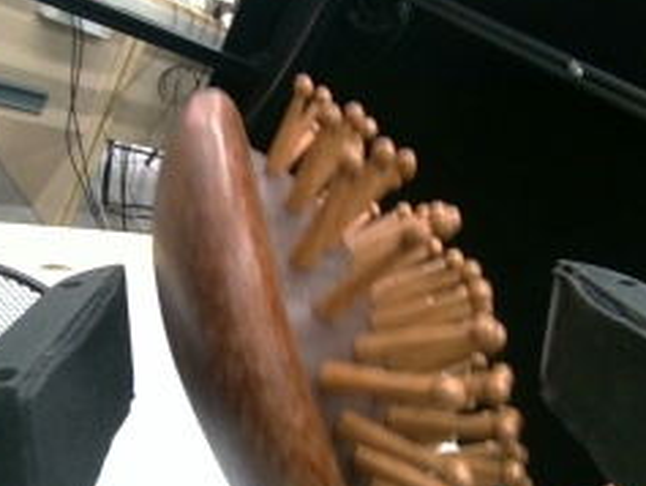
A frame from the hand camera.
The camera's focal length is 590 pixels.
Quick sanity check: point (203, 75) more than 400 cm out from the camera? No.
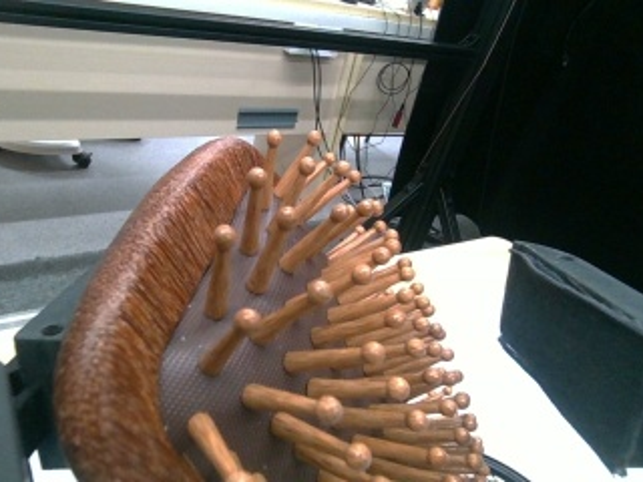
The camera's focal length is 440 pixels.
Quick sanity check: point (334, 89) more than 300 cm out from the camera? No.
